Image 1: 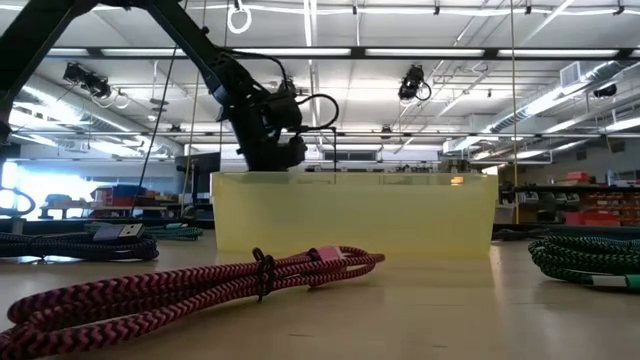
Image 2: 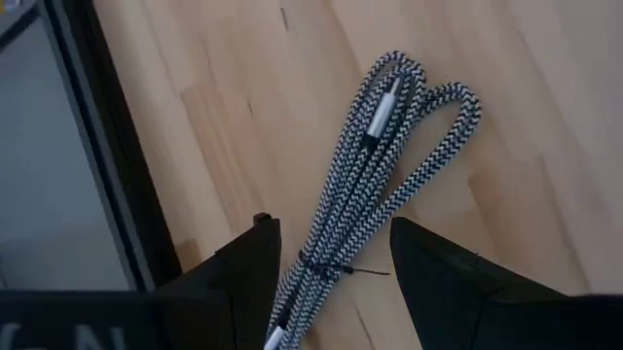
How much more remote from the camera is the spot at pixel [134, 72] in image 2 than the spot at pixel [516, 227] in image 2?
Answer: 0.054 meters.
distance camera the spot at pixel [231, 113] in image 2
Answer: 0.150 meters.
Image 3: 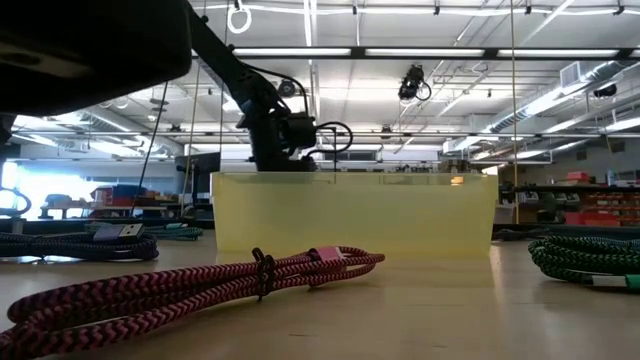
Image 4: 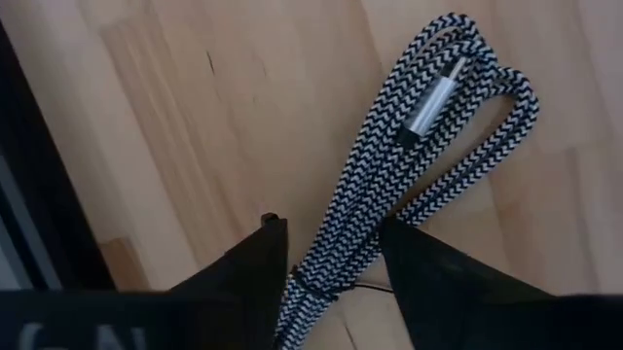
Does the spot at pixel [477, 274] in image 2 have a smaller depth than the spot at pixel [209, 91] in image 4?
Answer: Yes.
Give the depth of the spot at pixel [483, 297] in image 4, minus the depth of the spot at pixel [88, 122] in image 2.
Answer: -0.116 meters.
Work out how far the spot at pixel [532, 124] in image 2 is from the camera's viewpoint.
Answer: 0.109 meters.
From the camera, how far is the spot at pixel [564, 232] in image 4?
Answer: 0.095 meters.
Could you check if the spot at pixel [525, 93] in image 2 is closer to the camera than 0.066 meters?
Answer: No.
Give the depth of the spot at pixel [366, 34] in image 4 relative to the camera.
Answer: 0.091 meters.
